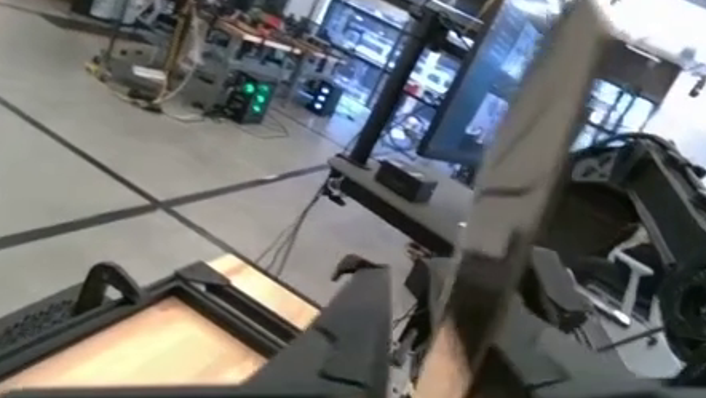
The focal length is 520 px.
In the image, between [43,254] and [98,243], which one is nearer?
[43,254]

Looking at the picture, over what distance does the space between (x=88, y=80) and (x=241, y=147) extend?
53.06 inches

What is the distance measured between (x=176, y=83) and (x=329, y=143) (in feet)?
5.986

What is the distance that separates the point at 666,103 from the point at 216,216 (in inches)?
168.69

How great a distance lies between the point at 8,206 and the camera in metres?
2.258

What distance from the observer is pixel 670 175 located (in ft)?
1.187

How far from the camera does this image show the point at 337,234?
3.665 meters

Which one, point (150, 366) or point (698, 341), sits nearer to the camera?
point (698, 341)

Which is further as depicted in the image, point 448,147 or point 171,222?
point 171,222

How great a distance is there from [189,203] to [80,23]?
3.716m

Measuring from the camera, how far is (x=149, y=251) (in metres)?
2.444

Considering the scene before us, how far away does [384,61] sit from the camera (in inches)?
225.56

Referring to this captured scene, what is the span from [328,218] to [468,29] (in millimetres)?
2759

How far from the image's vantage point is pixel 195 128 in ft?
14.397

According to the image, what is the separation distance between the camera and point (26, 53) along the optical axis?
4158 mm

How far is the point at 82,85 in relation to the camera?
4.092m

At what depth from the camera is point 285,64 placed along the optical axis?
5.809 metres

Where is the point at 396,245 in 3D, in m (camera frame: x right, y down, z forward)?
(0.338, 0.353, 3.988)

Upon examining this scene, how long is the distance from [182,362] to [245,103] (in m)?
4.774

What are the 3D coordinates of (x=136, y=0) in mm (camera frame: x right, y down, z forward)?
(-2048, -1877, 4845)

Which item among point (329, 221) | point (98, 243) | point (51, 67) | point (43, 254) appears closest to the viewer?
point (43, 254)

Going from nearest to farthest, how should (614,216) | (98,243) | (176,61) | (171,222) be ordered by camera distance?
1. (614,216)
2. (98,243)
3. (171,222)
4. (176,61)

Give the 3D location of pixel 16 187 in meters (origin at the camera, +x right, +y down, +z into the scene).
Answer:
(-1.573, -0.053, 2.417)
